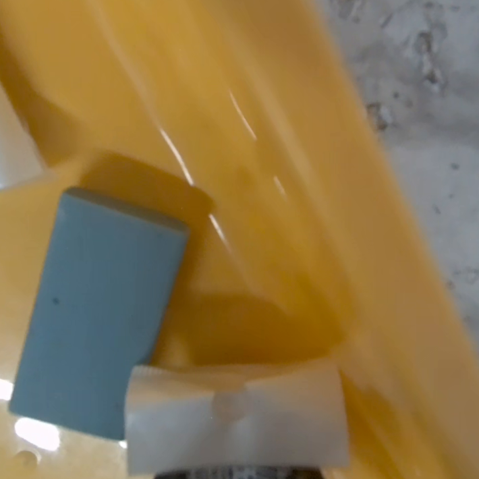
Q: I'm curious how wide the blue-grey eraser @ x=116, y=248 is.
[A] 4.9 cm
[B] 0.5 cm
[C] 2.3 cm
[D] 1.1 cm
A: [C] 2.3 cm
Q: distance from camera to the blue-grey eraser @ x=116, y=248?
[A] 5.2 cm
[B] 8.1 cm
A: [B] 8.1 cm
